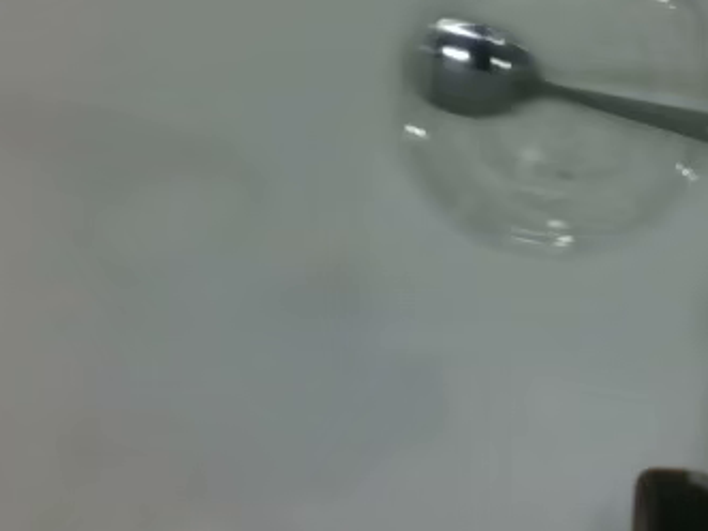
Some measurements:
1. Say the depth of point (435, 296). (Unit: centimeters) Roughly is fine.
I'd estimate 36 centimeters.
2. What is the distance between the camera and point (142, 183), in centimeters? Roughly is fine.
Roughly 38 centimeters.
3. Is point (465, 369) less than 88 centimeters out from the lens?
yes
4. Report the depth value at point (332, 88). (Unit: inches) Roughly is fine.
It's 15 inches away.
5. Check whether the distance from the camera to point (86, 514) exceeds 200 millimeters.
yes
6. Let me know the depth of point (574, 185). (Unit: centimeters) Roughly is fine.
35 centimeters or so.
